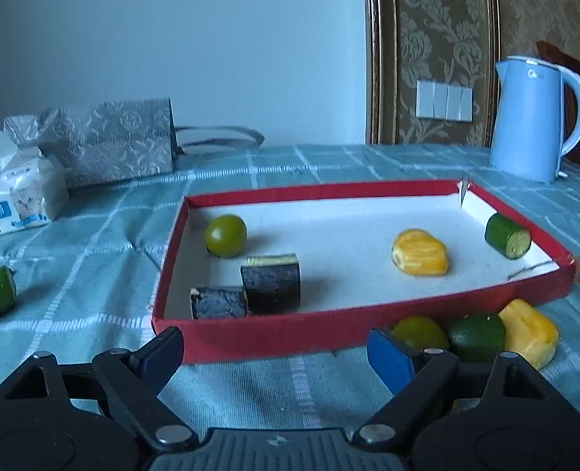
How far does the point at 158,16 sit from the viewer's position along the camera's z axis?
0.625m

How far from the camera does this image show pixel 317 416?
0.152 m

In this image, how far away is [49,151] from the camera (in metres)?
0.423

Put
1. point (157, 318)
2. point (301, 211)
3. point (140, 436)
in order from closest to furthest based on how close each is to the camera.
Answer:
point (140, 436)
point (157, 318)
point (301, 211)

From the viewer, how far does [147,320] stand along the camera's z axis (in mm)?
217

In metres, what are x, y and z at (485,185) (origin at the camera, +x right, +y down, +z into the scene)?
(0.307, -0.080, 0.479)

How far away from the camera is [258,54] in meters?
0.706

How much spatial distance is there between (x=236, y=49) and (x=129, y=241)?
569 mm

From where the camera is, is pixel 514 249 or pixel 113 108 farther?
pixel 113 108

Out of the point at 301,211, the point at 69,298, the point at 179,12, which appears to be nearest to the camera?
the point at 69,298

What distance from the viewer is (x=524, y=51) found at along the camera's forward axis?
791 mm

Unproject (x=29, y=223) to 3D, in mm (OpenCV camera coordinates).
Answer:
(-328, -19, 349)

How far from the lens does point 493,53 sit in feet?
2.383

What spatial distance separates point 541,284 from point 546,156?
1.556ft

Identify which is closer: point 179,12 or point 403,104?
point 179,12

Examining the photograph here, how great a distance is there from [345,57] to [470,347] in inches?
29.50

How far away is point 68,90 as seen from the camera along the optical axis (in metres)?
0.649

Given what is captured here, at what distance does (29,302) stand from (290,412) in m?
0.228

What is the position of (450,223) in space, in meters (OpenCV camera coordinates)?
(0.171, -0.014, 0.342)

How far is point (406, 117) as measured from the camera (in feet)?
2.521

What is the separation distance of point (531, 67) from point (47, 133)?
82.8cm

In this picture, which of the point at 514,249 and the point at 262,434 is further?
the point at 514,249

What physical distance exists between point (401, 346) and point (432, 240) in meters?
0.171
